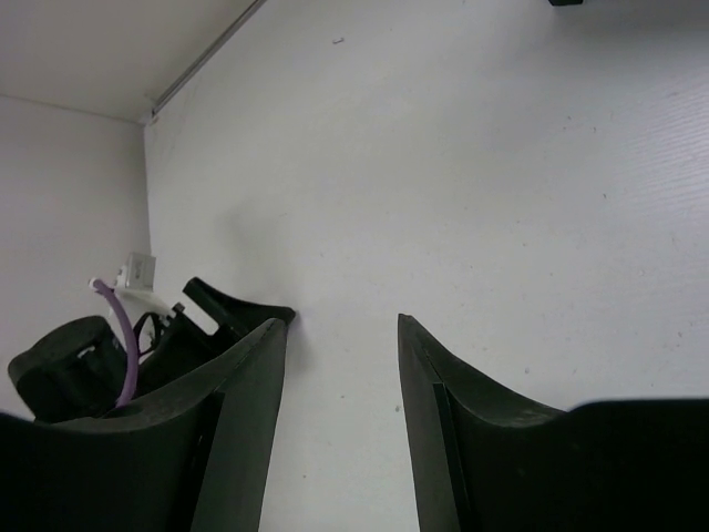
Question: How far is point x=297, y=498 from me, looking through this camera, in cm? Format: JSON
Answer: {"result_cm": 49.1}

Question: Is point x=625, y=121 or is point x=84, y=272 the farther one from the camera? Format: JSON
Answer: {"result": "point x=84, y=272"}

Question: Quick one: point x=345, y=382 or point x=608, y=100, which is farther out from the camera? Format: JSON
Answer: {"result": "point x=345, y=382"}

